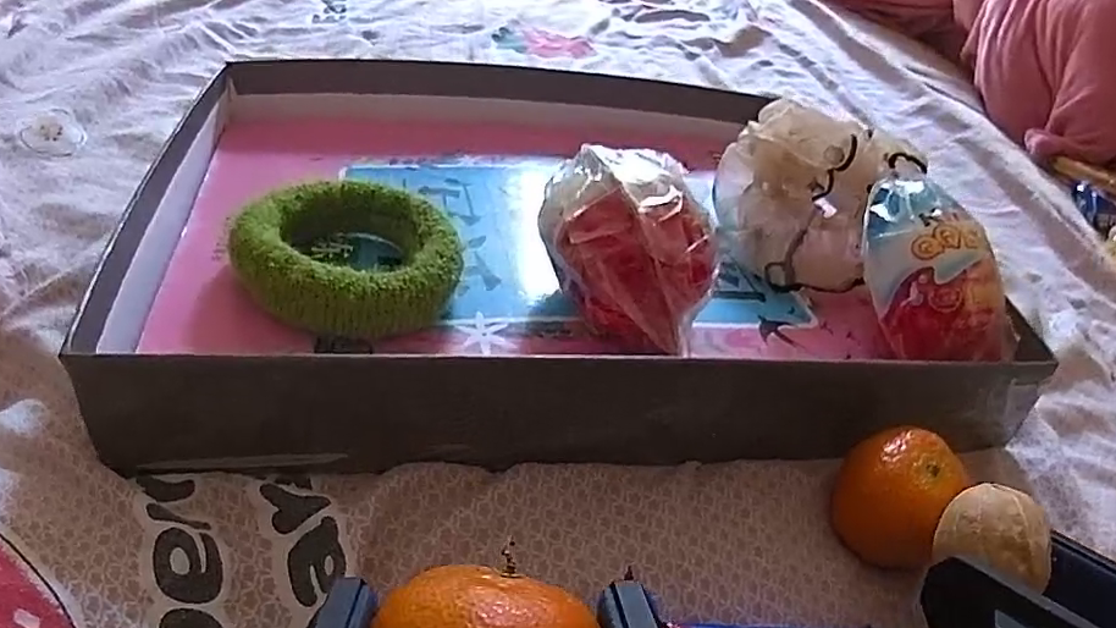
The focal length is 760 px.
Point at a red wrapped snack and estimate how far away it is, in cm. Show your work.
Position in the image: (629, 264)
Endpoints: (565, 287), (705, 212)
Size in pixels = sqrt((705 - 565)**2 + (287 - 212)**2) = 159 px
Real size ~ 4.5 cm
Distance = focal length * real size / size in pixels = 760 * 4.5 / 159 = 21.5 cm
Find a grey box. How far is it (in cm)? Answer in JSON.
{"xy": [556, 409], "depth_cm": 18.3}
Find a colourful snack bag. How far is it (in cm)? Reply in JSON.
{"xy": [933, 276], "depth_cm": 20.7}
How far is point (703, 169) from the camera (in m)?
0.341
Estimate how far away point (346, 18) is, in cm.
44.5
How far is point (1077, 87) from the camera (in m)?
0.495
